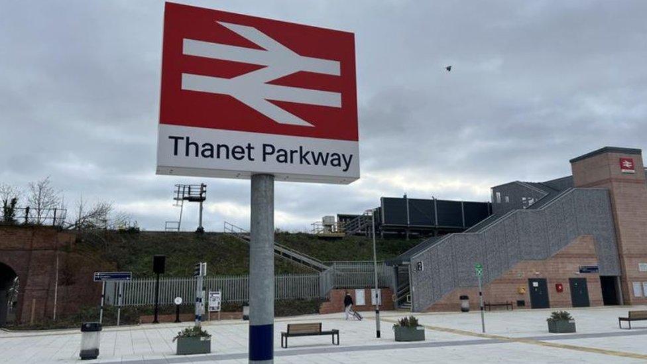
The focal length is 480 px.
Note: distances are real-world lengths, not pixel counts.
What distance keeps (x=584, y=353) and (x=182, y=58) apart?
1409cm

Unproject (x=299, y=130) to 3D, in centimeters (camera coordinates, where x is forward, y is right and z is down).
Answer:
(621, -31, -66)

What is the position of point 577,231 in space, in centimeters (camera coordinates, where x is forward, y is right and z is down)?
(3703, 1960, 383)

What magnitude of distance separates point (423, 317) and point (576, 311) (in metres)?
10.9

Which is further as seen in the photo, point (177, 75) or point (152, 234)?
point (152, 234)

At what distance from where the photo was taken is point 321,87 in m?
6.47

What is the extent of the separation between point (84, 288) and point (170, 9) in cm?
2898

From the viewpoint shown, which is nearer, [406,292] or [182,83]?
[182,83]

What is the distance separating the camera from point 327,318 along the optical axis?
2914cm

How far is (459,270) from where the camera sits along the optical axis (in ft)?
110

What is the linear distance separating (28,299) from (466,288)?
90.9ft

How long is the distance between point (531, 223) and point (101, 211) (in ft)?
119

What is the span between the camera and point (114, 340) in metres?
20.0

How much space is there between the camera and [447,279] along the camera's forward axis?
109 ft

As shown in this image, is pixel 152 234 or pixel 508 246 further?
pixel 152 234

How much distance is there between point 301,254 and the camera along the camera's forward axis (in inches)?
1693

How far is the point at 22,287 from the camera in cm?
2814

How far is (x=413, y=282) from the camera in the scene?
32406mm

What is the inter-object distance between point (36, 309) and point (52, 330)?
3.31 m

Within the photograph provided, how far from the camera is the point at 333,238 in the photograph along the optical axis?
49844 millimetres

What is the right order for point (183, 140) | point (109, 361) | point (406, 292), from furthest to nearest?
1. point (406, 292)
2. point (109, 361)
3. point (183, 140)

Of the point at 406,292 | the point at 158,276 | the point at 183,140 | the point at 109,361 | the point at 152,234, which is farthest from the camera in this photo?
the point at 152,234

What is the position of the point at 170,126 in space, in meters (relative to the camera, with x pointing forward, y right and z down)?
(5.68, -1.82, -0.66)
